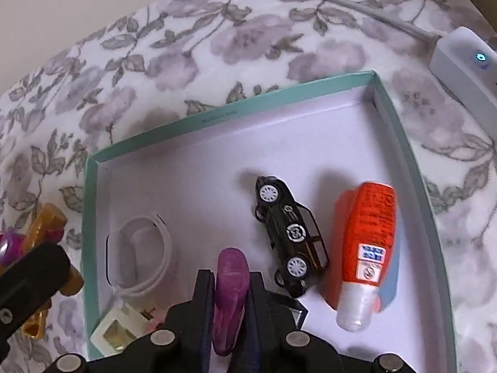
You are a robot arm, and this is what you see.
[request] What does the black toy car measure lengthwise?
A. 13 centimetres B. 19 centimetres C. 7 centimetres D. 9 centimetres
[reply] C
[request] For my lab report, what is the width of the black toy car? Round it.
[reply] 3 centimetres
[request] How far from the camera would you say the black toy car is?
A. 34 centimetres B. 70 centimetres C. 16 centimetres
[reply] C
